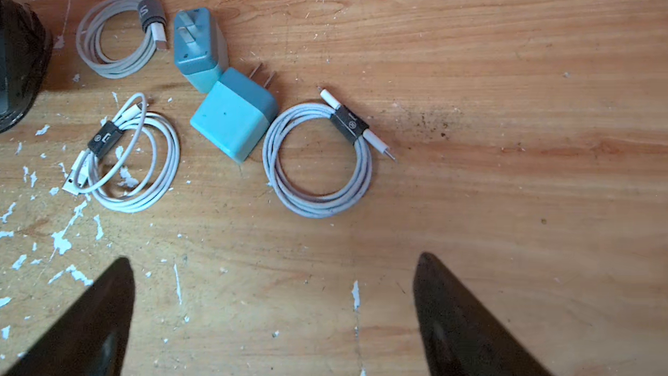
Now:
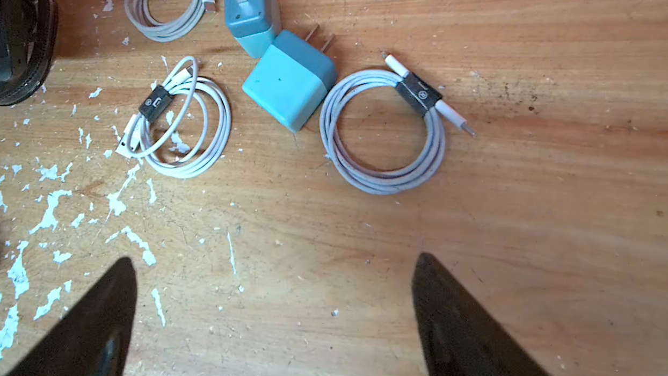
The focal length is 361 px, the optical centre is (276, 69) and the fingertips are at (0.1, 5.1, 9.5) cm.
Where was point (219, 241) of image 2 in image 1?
[166, 273]
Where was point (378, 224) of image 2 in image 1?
[315, 245]
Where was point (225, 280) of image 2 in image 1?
[171, 312]
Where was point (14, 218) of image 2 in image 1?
out of view
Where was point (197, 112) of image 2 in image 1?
[147, 147]
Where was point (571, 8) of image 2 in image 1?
[473, 48]
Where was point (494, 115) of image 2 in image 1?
[413, 141]
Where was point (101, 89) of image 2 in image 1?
[49, 126]
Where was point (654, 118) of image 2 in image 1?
[537, 140]
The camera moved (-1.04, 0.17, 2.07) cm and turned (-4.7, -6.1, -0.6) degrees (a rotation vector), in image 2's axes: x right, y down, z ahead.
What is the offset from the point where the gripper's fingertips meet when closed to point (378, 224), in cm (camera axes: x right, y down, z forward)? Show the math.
Same point in image 1: (315, 245)
Lens distortion: small
Without the rotation = (315, 245) rotated by (4.7, 6.1, 0.6) degrees = (351, 213)
Disparity in x = 351 - 378 = -27 px
Pixels from centre = 351 - 276 = 75 px
Depth = (focal length * move right - pixels from centre * move ahead) / disparity = (361 * (-1.04) - 75 * 2.07) / (-27) = (-375.44 - 155.25) / (-27) = -530.69 / (-27) = 19.7 cm
Right of the camera ≈ 5.5 cm
Down from the camera ≈ 7.8 cm
From the fingertips = (right, down, depth) - fingertips = (5.5, 7.8, 19.7) - (0.1, 5.1, 9.5) = (5.4, 2.7, 10.2) cm
Between the fingers? no
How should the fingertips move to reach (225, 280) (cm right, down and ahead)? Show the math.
Same point in image 1: (171, 312)
Lens distortion: small, but non-square pixels can throw off triangulation
Estimated depth ≈ 20.6 cm
Right of the camera ≈ -2.9 cm
Down from the camera ≈ 11.3 cm
From the fingertips = (right, down, depth) - fingertips = (-2.9, 11.3, 20.6) - (0.1, 5.1, 9.5) = (-3.0, 6.2, 11.1) cm
Between the fingers? no
